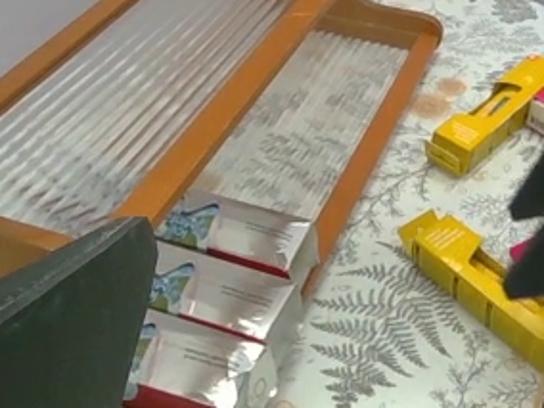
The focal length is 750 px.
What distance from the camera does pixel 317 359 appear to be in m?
0.495

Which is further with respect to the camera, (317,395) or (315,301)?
(315,301)

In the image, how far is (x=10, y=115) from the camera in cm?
44.7

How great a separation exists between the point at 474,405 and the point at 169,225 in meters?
0.223

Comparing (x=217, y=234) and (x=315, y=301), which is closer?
(x=217, y=234)

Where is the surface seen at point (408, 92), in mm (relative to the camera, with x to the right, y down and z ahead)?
(123, -100, 661)

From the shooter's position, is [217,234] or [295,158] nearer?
[217,234]

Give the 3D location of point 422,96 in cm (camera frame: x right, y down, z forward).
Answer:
(14.2, -10.1, 69.6)

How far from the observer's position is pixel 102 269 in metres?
0.130

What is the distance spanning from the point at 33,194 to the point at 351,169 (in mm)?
263

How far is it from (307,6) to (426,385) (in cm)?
26.3

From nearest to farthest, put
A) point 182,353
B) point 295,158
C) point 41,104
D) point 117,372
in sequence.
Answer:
point 117,372
point 182,353
point 41,104
point 295,158

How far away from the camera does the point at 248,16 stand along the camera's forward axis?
523mm

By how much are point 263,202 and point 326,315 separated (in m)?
0.118

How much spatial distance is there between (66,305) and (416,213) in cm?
49.0

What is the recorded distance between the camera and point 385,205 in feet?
1.946

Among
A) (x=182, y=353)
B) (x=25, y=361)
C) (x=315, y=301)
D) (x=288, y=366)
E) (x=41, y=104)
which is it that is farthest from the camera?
(x=315, y=301)

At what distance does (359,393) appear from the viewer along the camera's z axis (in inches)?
18.70

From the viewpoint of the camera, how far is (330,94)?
0.699 meters

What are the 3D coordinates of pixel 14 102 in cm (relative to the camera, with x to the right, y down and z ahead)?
(-14.5, -5.9, 44.8)

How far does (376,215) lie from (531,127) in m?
0.179

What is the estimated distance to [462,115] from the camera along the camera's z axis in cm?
61.4

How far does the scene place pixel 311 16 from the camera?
0.502m
